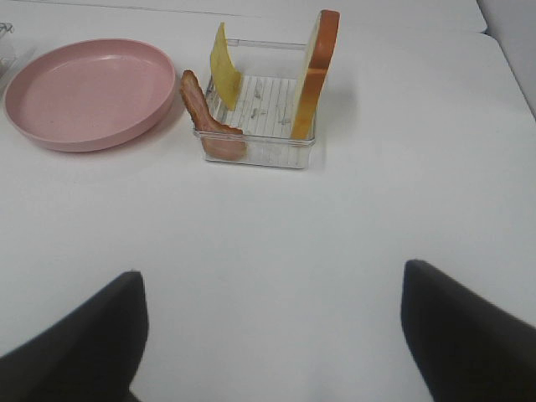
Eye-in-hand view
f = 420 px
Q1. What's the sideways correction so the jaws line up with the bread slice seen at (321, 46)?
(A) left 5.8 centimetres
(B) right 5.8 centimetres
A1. B

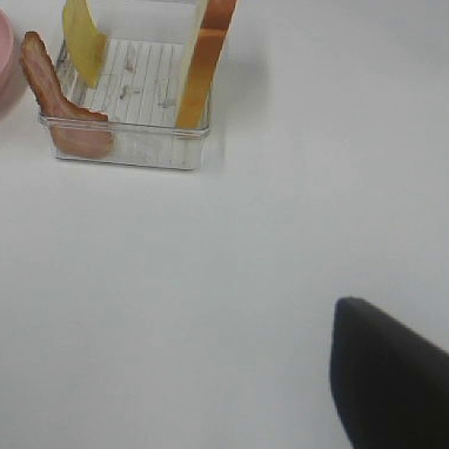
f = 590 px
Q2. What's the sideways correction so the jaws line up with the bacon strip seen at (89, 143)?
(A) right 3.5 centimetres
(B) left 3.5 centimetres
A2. B

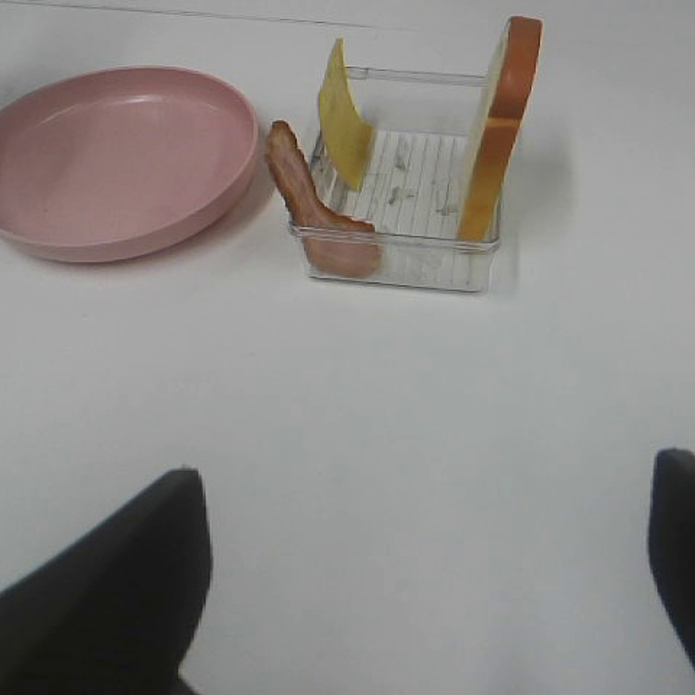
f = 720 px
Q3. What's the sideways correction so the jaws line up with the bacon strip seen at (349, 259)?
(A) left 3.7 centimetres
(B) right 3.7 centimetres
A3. A

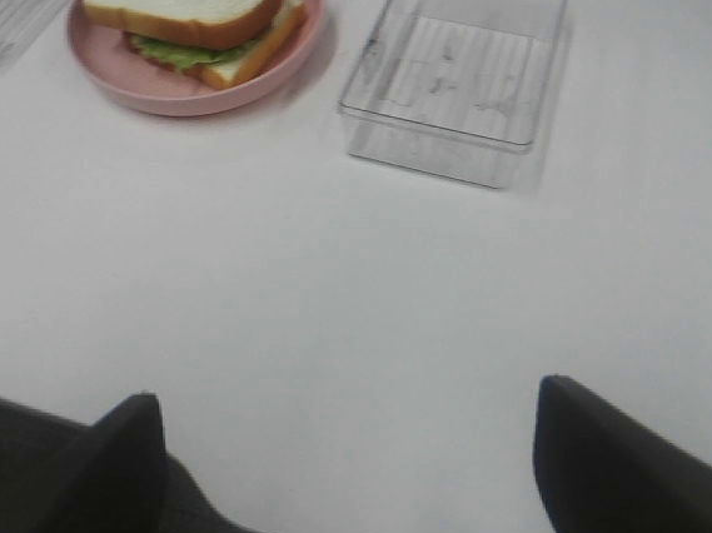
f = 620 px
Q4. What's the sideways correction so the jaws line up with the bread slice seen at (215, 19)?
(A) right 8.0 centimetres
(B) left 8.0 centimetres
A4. B

